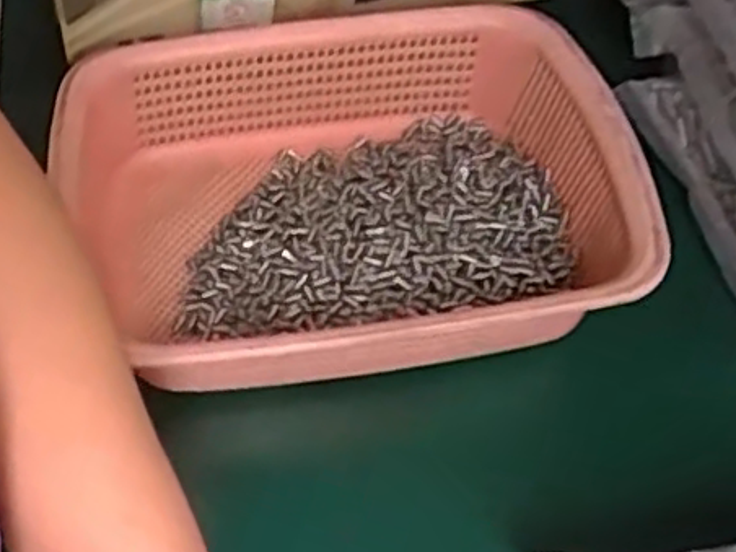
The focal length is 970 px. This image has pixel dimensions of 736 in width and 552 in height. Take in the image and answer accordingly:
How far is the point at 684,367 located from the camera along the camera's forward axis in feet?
1.76

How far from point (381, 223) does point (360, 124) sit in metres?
0.12

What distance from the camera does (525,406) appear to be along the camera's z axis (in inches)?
20.66

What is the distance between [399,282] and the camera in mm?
510

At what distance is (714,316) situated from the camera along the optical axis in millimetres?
541

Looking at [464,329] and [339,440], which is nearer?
[464,329]

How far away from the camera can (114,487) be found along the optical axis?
26.8 centimetres

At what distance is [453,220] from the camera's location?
0.53 metres

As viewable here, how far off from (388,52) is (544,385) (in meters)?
0.21

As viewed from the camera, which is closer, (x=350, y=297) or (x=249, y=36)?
(x=350, y=297)

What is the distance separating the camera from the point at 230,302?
519mm

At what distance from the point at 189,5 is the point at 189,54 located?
0.07 metres

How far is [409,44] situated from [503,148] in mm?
83

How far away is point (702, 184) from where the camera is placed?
22.73 inches

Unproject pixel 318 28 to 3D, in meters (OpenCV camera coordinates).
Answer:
(-0.031, -0.142, 0.576)

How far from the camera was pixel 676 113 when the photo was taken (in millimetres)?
600

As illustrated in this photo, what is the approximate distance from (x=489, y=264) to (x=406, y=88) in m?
0.15

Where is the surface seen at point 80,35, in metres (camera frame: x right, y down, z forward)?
(-0.188, -0.157, 0.622)

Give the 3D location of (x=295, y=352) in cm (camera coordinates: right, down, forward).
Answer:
(-3.5, 3.6, 45.3)

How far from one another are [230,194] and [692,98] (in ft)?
0.87
